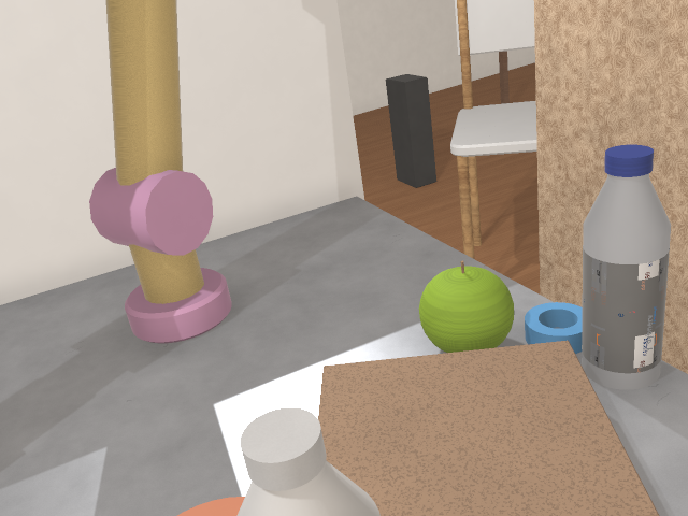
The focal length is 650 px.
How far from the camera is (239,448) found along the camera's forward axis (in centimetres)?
48.9

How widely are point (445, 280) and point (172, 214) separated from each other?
10.26 inches

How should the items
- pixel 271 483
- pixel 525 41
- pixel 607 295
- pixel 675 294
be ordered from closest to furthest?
pixel 271 483 < pixel 607 295 < pixel 675 294 < pixel 525 41

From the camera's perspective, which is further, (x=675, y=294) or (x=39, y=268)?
(x=675, y=294)

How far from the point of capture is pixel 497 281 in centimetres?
53.2

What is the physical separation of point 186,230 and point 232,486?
26.1cm

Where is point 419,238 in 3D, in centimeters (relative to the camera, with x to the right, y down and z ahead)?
(9.2, -2.4, 79.0)

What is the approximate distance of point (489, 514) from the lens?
34.6 cm

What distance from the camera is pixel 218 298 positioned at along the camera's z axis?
659mm

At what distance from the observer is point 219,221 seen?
0.878 meters

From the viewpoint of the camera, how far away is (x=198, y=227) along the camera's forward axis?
0.634m

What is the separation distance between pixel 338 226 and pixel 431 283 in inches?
13.17

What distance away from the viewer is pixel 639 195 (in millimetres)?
433

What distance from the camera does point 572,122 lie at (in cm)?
101.2

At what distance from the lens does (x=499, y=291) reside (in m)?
0.524

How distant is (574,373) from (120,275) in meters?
0.579

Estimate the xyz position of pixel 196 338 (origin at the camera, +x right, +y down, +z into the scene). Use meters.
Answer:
(-0.147, 0.080, 0.649)

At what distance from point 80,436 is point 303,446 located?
369 millimetres

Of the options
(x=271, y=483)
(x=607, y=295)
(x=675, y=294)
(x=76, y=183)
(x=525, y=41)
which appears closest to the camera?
(x=271, y=483)

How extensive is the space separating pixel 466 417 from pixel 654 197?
0.195 meters

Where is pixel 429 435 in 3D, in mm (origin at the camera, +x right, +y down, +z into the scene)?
(54, 111, 408)

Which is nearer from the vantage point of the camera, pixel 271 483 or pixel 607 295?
pixel 271 483

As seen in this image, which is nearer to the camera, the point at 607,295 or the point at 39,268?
the point at 607,295
